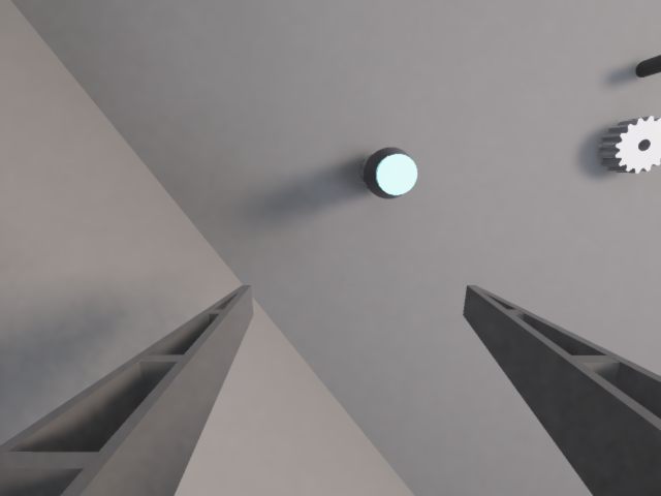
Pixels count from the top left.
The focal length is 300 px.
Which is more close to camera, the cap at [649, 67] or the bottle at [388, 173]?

In the depth comparison of the cap at [649, 67] and the bottle at [388, 173], the closer one is the bottle.

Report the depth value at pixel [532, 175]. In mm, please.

The distance between the lens and pixel [532, 175] is 347 mm.

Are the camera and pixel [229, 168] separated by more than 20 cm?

yes

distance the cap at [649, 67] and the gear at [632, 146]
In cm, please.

Going straight from the cap at [649, 67] to the gear at [632, 146] covers 7.6 cm.

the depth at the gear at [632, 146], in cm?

The estimated depth of the gear at [632, 146] from the camera is 31.2 cm.

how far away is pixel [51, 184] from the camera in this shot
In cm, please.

Measured from the camera, pixel [51, 184] is 23.9 cm away.

